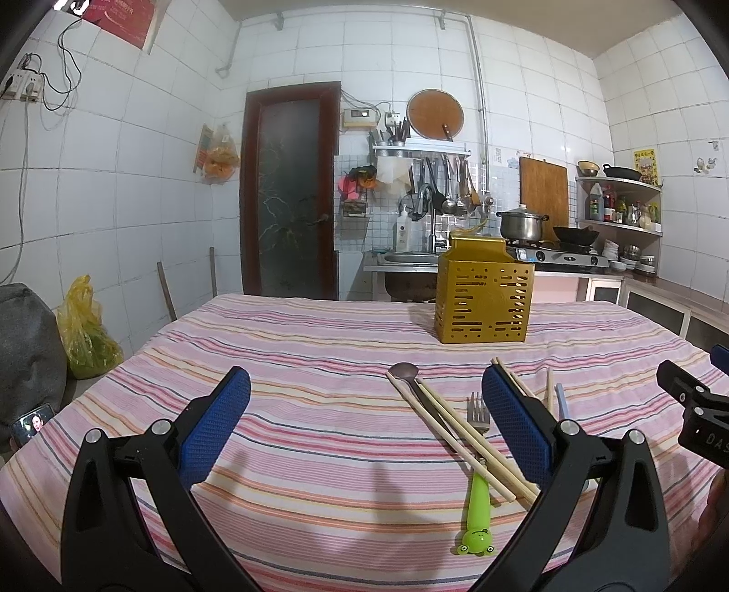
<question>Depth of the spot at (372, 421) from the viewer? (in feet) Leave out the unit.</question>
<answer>0.8</answer>
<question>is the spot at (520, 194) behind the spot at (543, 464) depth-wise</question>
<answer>Yes.</answer>
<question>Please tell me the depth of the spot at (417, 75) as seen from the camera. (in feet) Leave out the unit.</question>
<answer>4.7</answer>
